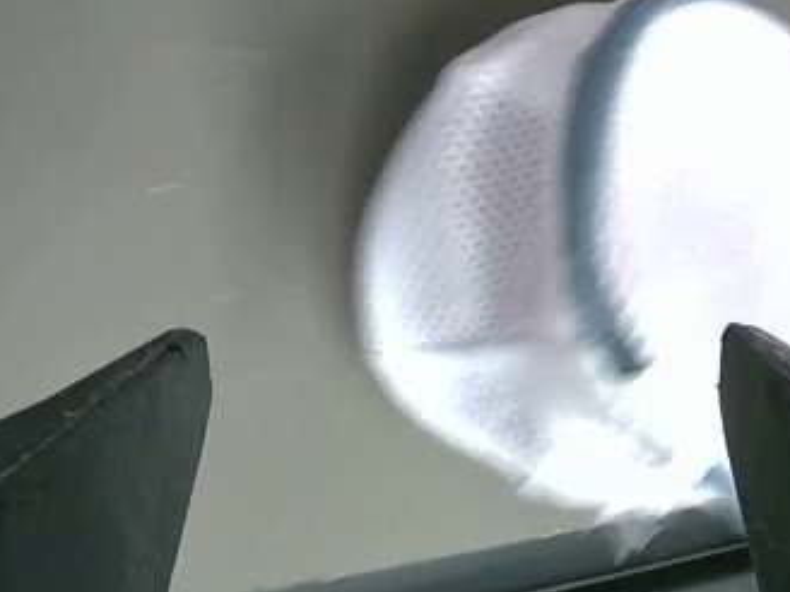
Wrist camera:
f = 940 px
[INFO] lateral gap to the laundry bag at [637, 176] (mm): 42 right
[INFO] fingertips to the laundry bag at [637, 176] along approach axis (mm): 74
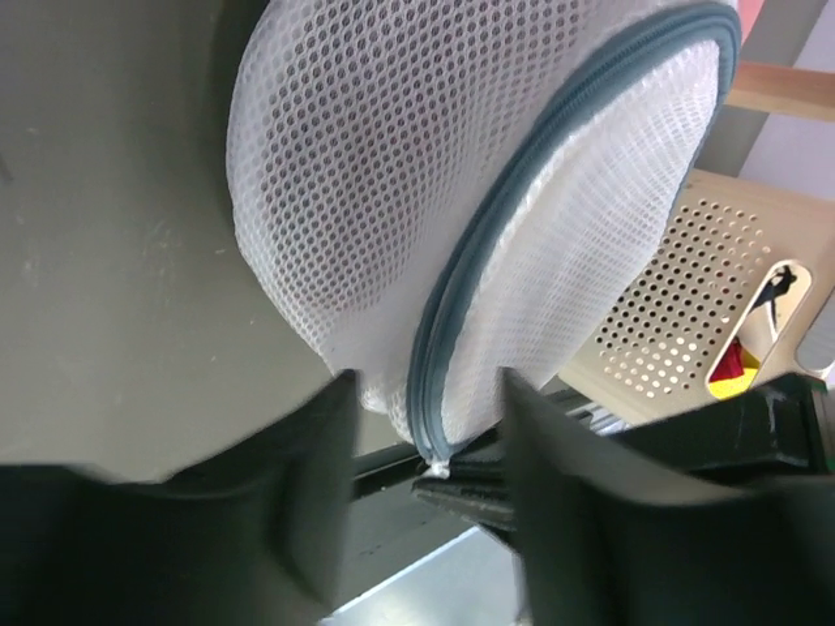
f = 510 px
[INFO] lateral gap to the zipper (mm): 54 right
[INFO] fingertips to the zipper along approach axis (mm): 55
